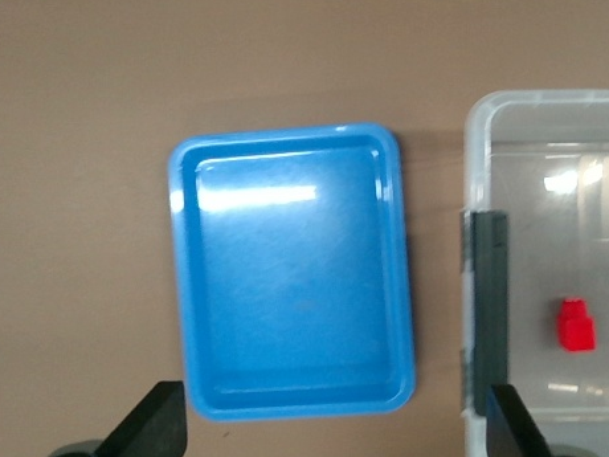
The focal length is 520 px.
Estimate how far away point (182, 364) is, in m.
0.622
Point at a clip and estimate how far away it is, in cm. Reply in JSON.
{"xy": [486, 294], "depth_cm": 43.9}
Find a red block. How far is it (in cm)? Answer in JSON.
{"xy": [573, 325], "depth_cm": 57.2}
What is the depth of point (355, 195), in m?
0.609
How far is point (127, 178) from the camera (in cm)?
61.5
